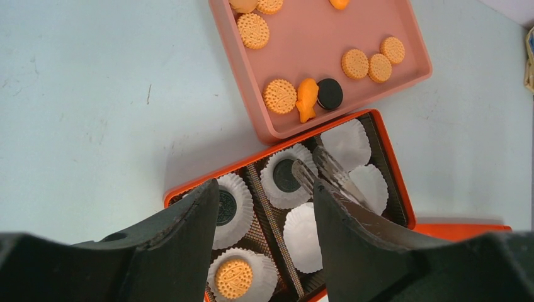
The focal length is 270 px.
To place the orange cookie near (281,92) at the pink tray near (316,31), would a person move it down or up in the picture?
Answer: Up.
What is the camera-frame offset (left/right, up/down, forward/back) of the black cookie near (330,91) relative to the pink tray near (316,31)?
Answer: Right by 19 mm, down by 97 mm, back by 14 mm.
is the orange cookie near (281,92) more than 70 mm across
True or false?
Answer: False.
